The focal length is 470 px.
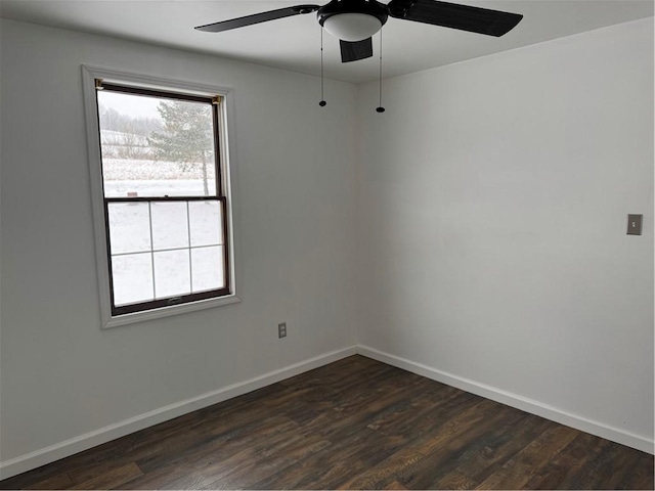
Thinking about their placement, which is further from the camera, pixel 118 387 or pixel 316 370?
pixel 316 370

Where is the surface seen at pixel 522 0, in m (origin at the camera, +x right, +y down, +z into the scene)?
(0.92, -1.16, 2.22)

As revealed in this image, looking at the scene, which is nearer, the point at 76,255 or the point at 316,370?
the point at 76,255

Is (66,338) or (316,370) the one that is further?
(316,370)

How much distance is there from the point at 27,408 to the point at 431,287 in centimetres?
278

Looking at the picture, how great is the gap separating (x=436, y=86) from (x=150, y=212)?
224cm

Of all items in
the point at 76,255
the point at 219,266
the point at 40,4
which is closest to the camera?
the point at 40,4

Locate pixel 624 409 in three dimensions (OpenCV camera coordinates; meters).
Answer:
(1.76, 0.97, 2.79)

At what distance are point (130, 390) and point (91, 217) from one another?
3.68ft

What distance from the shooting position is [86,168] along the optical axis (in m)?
2.72

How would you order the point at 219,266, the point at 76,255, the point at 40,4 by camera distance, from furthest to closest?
the point at 219,266, the point at 76,255, the point at 40,4

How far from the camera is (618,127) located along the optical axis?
2.67m

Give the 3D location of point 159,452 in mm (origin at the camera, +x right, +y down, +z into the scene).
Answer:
(-995, 1225, 2787)

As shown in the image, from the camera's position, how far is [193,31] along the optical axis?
2643 millimetres

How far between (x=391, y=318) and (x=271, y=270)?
115cm

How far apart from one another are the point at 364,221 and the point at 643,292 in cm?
217

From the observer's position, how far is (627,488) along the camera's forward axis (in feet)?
7.92

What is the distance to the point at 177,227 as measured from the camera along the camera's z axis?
126 inches

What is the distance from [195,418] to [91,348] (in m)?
0.84

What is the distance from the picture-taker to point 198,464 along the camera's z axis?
266cm

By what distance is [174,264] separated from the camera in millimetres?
3193

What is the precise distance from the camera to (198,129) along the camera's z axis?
3.25 meters

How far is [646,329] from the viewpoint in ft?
8.76
